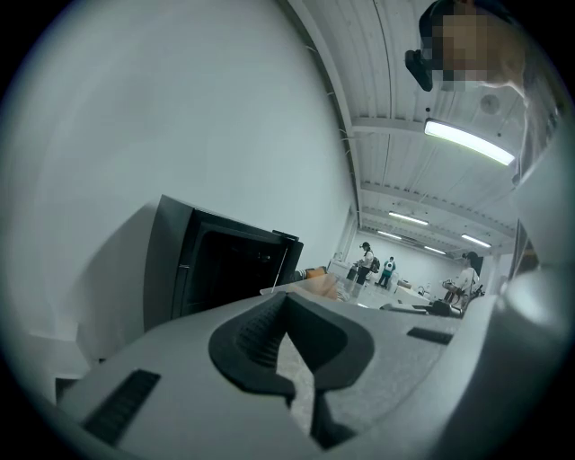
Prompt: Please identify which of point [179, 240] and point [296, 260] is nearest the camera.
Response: point [179, 240]

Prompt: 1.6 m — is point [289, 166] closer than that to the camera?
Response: yes

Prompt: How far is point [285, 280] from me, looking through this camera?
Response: 0.495 m

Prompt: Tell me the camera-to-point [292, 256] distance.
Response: 0.498 m

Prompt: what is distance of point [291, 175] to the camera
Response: 1.049 m

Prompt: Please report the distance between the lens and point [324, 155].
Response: 1.425 m

